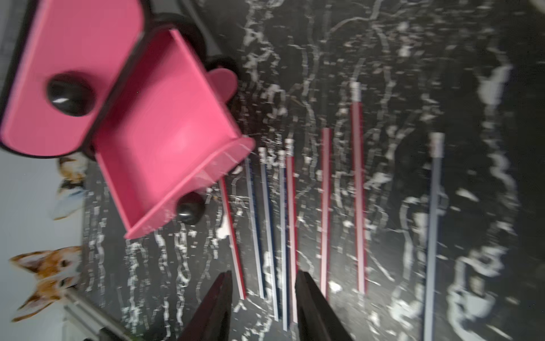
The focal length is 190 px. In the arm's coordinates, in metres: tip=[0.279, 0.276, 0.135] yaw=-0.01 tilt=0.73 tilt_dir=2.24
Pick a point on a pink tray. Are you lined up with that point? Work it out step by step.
Pink tray: pixel (169, 141)
Spot straight below the gripper: (265, 282)
Gap right in the image ≈ -0.158 m
Gap up in the image ≈ 0.095 m
Image right, in the arm's axes = (cos(yaw), sin(yaw)) = (cos(-0.01), sin(-0.01)) = (1.000, -0.010)
Image up, in the arm's axes = (-sin(yaw), cos(yaw)) = (0.010, 1.000)
Move = gap right * image right + gap up * image up = -0.158 * (1.000, -0.010) + 0.095 * (0.010, 1.000) = (-0.157, 0.097) m
Target = tip + move = (0.279, 0.276) + (-0.157, 0.097) = (0.122, 0.373) m
Length of the move = sqrt((-0.157)^2 + 0.097^2) = 0.185 m
Lined up (within 0.02 m)? 0.185 >= 0.02, so no
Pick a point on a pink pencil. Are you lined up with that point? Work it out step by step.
Pink pencil: pixel (356, 109)
Spot straight below the gripper: (265, 282)
Gap right in the image ≈ 0.037 m
Gap up in the image ≈ 0.118 m
Image right, in the arm's axes = (cos(yaw), sin(yaw)) = (cos(-0.01), sin(-0.01)) = (1.000, -0.010)
Image up, in the arm's axes = (-sin(yaw), cos(yaw)) = (0.010, 1.000)
Move = gap right * image right + gap up * image up = 0.037 * (1.000, -0.010) + 0.118 * (0.010, 1.000) = (0.038, 0.118) m
Target = tip + move = (0.279, 0.276) + (0.038, 0.118) = (0.317, 0.394) m
Length of the move = sqrt(0.038^2 + 0.118^2) = 0.124 m
Lined up (within 0.02 m)? 0.124 >= 0.02, so no
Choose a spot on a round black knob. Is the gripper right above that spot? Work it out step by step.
Round black knob: pixel (71, 95)
Spot straight below the gripper: (265, 282)
Gap right in the image ≈ -0.152 m
Gap up in the image ≈ 0.110 m
Image right, in the arm's axes = (cos(yaw), sin(yaw)) = (cos(-0.01), sin(-0.01)) = (1.000, -0.010)
Image up, in the arm's axes = (-sin(yaw), cos(yaw)) = (0.010, 1.000)
Move = gap right * image right + gap up * image up = -0.152 * (1.000, -0.010) + 0.110 * (0.010, 1.000) = (-0.151, 0.112) m
Target = tip + move = (0.279, 0.276) + (-0.151, 0.112) = (0.128, 0.388) m
Length of the move = sqrt((-0.151)^2 + 0.112^2) = 0.188 m
Lined up (within 0.02 m)? 0.188 >= 0.02, so no
